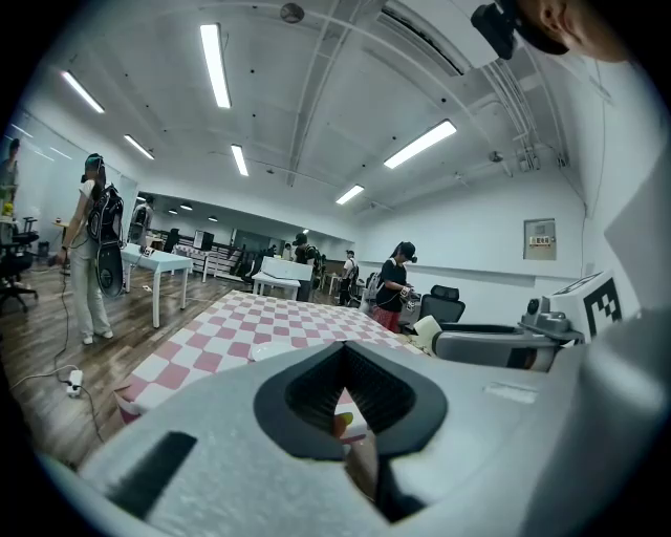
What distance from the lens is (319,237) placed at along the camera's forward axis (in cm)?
619.0

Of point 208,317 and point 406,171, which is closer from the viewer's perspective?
point 208,317

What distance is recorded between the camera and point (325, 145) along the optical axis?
271.7cm

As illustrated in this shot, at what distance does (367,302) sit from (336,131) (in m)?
2.901

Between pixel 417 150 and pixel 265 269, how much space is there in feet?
8.793

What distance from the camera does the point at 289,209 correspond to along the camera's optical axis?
4620 millimetres

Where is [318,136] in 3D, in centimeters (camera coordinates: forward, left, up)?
(251.1, 39.9, 246.9)

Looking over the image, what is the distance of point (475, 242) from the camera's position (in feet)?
6.863

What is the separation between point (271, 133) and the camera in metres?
2.612

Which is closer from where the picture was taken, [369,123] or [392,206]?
[369,123]

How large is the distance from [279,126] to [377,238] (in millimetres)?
3690

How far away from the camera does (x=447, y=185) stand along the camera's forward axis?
256.4cm

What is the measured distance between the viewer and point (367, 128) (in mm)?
2112

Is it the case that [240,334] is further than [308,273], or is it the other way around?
[308,273]

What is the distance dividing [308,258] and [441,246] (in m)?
2.444

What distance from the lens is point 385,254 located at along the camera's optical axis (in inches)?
161.73

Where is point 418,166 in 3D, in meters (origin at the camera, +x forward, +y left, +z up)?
(2.565, -1.531, 1.930)
